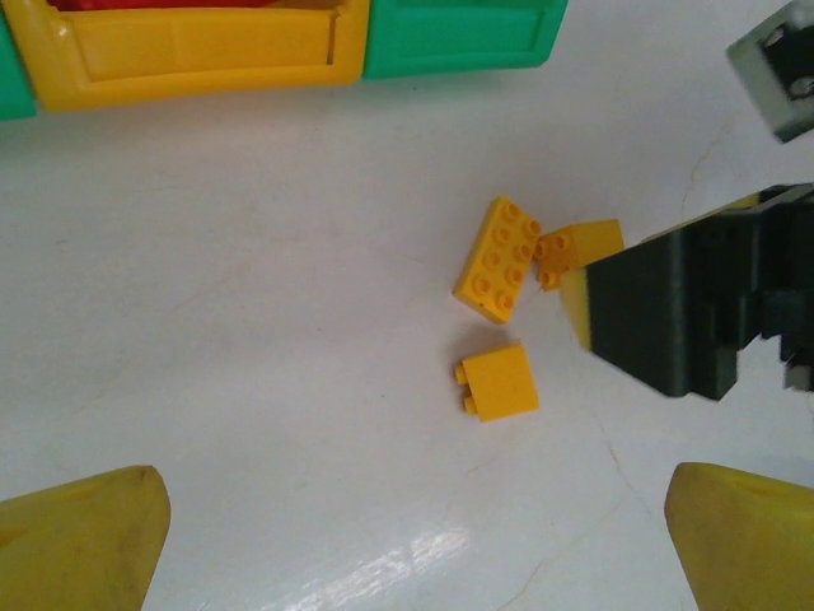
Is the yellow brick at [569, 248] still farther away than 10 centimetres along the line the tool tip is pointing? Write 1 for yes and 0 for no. 1
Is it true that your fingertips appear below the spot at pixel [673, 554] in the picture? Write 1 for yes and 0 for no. 0
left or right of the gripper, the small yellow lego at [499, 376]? Right
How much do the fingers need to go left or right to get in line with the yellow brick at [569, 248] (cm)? 8.3 centimetres right
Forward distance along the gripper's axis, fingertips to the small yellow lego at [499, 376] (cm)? 13.2 centimetres
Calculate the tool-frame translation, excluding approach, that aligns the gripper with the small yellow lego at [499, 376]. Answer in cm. 4.1 centimetres right, then 6.2 centimetres down
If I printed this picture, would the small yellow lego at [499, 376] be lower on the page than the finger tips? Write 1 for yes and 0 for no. 0
